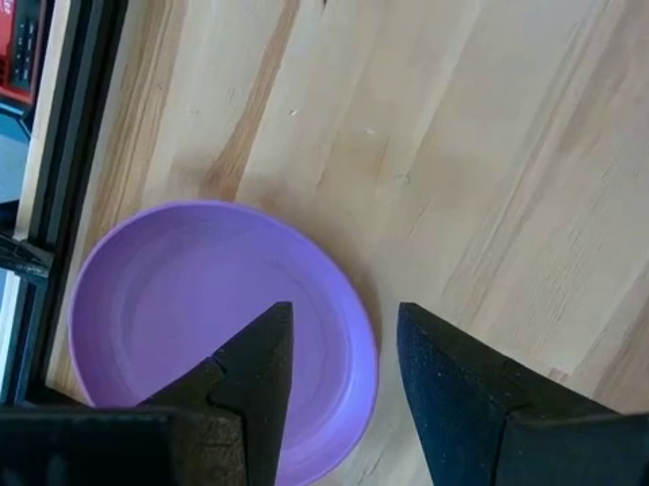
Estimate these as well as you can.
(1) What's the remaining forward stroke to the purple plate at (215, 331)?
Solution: 15.5 cm or so.
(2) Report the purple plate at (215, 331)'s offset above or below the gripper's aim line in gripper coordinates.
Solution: Move 9.5 cm down.
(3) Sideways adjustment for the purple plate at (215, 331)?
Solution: Best guess: 7.3 cm to the left.
